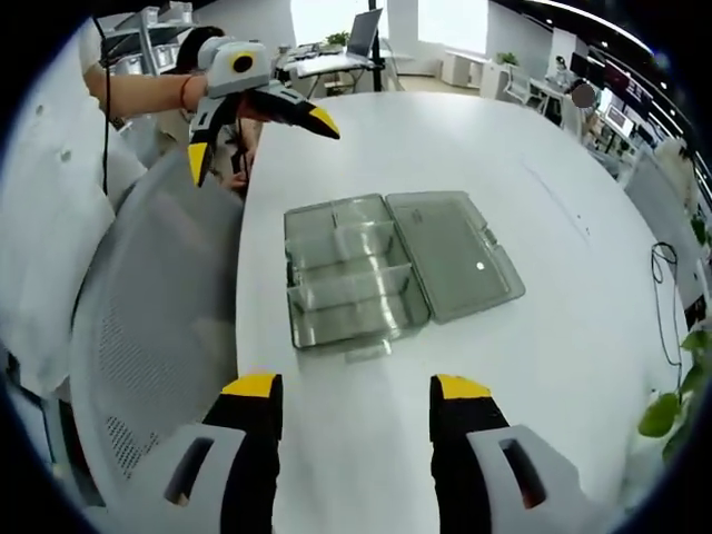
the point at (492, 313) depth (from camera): 22.5 cm.
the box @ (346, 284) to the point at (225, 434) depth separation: 15.3 cm.
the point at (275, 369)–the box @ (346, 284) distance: 11.1 cm.
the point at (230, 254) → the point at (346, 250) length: 17.5 cm.
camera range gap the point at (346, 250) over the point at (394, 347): 4.3 cm.
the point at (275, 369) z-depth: 20.8 cm.
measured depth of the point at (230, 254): 30.3 cm.
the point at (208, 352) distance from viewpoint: 20.8 cm.
